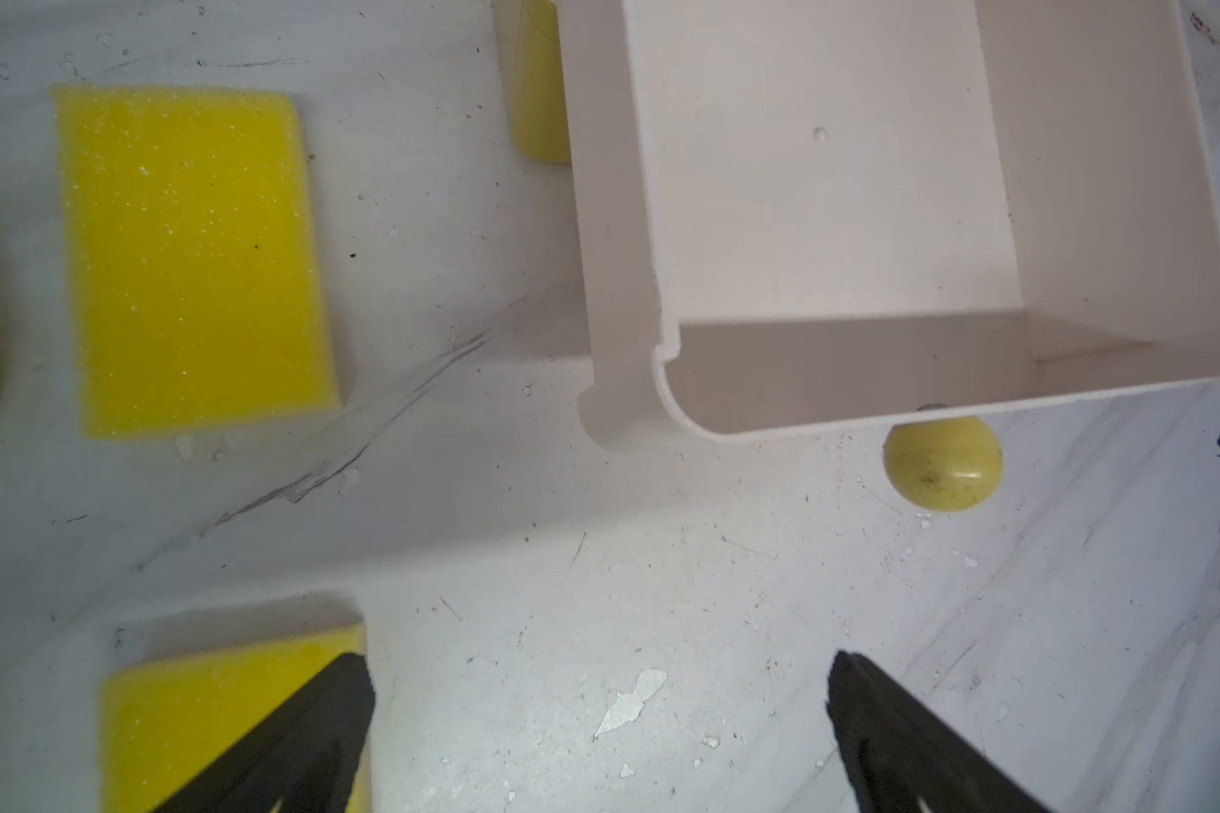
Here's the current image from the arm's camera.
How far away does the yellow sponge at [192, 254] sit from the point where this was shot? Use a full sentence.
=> The yellow sponge at [192, 254] sits 16.2 cm from the camera.
